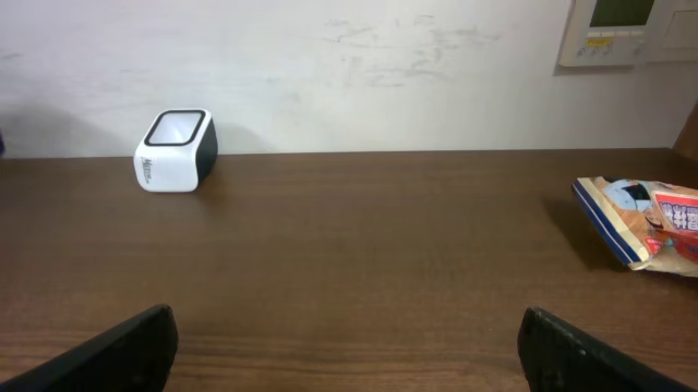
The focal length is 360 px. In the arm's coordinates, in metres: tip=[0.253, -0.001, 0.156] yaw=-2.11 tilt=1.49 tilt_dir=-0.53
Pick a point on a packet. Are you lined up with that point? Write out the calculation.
Packet: pixel (640, 211)
Spot straight below the gripper: below the picture
Gap right in the picture ≈ 0.287 m
Gap up in the picture ≈ 0.233 m
Picture right, in the arm's axes = (cos(yaw), sin(yaw)) = (cos(-2.11), sin(-2.11)) = (-0.513, -0.858)
Picture up, in the arm's axes = (-sin(yaw), cos(yaw)) = (0.858, -0.513)
Move = gap right * picture right + gap up * picture up = 0.287 * (-0.513, -0.858) + 0.233 * (0.858, -0.513) = (0.053, -0.366) m
New position = tip + move = (0.253, -0.001) + (0.053, -0.366) = (0.306, -0.367) m
Length of the move = sqrt(0.053^2 + (-0.366)^2) = 0.370 m
Lined up (within 0.02 m)? 0.370 >= 0.02, so no
